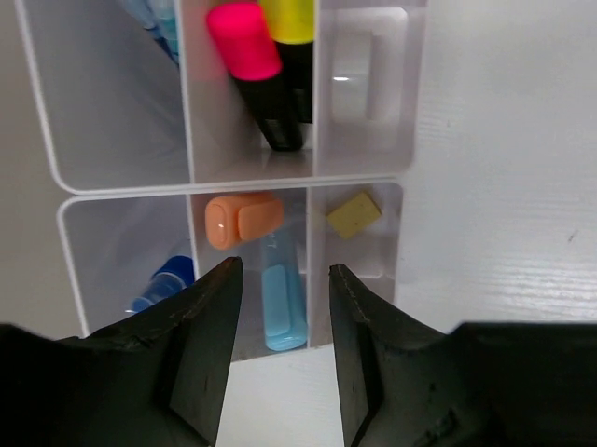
point-to-point distance the orange-capped tube located at <244, 221>–the blue-capped bottle located at <163, 280>: 4.9 centimeters.
point-to-point distance pixel <146, 393>–the translucent white organizer box located at <316, 140>: 12.8 centimeters.
point-to-point distance the pink-capped highlighter located at <244, 42>–pixel <498, 314>: 25.5 centimeters.
point-to-point distance pixel <250, 423>–pixel <219, 223>: 26.9 centimeters.
point-to-point distance pixel <64, 51>–pixel <330, 372>: 28.9 centimeters.
